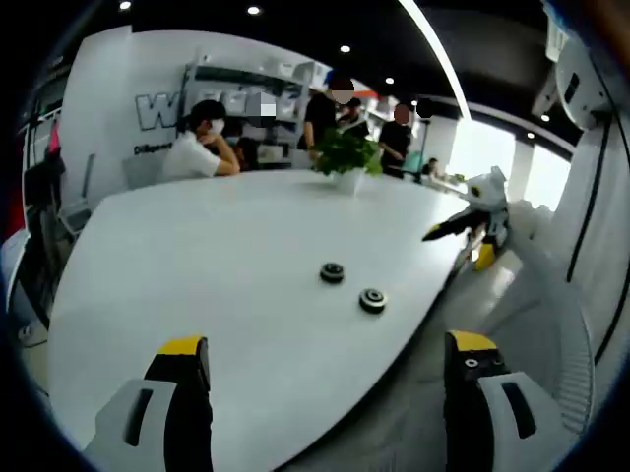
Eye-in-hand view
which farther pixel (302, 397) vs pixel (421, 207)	pixel (421, 207)
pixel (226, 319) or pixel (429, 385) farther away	pixel (226, 319)
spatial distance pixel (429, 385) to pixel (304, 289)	22.3 cm
